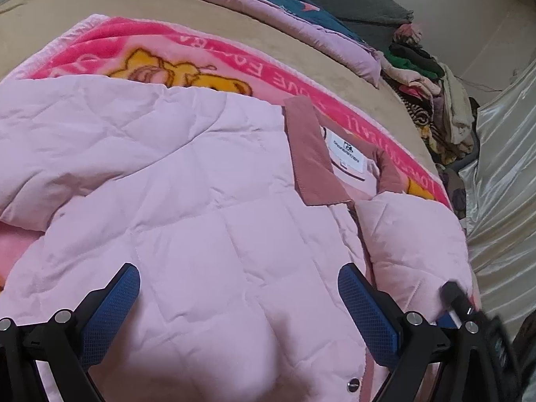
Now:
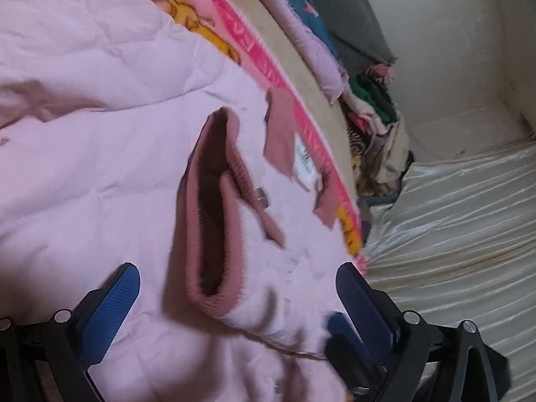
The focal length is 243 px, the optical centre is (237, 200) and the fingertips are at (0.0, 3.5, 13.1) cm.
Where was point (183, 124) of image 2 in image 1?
[196, 163]
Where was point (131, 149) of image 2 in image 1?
[151, 195]
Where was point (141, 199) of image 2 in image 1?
[170, 227]
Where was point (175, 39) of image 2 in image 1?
[172, 100]
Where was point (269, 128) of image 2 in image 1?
[291, 136]
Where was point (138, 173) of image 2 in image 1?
[160, 211]
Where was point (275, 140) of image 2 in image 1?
[300, 145]
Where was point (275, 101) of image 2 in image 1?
[289, 109]
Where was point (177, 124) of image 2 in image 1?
[190, 165]
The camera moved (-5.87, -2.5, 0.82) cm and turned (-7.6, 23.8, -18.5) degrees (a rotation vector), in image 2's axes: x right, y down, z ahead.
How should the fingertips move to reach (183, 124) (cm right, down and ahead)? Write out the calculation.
In image 1: (196, 163)
Lens distortion: small
Corrected for the turn = (196, 163) rotated by (7.6, -23.8, 18.5) degrees = (99, 88)
Parallax in x = 99 - 183 = -84 px
Pixels from centre = 99 - 237 = -138 px
Depth = (focal length · move right - pixels from centre · move ahead) / parallax = (243 · (-5.87) - (-138) · 0.82) / (-84) = (-1426.41 - (-113.16)) / (-84) = -1313.25 / (-84) = 15.6 cm
Right of the camera ≈ -3.6 cm
Down from the camera ≈ -5.2 cm
Offset = (right, down, depth) - fingertips = (-3.6, -5.2, 15.6) - (0.0, 3.5, 13.1) = (-3.6, -8.7, 2.5) cm
Is that point where the fingertips would close? no
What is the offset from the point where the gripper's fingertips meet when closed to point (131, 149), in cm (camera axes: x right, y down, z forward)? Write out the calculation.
In image 1: (151, 195)
Lens distortion: small
Corrected for the turn = (151, 195) rotated by (7.6, -23.8, 18.5) degrees = (21, 101)
Parallax in x = 21 - 131 = -110 px
Pixels from centre = 21 - 237 = -216 px
Depth = (focal length · move right - pixels from centre · move ahead) / parallax = (243 · (-5.87) - (-216) · 0.82) / (-110) = (-1426.41 - (-177.12)) / (-110) = -1249.29 / (-110) = 11.4 cm
Right of the camera ≈ -5.4 cm
Down from the camera ≈ -2.6 cm
Offset = (right, down, depth) - fingertips = (-5.4, -2.6, 11.4) - (0.0, 3.5, 13.1) = (-5.4, -6.1, -1.7) cm
Is that point where the fingertips would close? no
